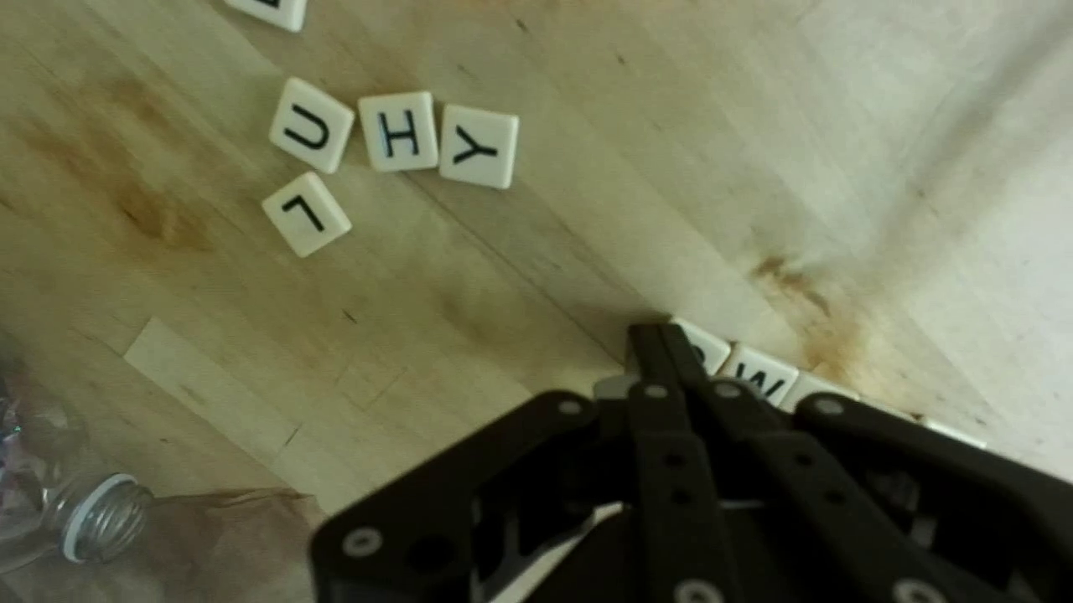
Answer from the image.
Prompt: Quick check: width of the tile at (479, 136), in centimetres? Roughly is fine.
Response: 2 centimetres

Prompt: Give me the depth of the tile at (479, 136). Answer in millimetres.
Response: 155 millimetres.

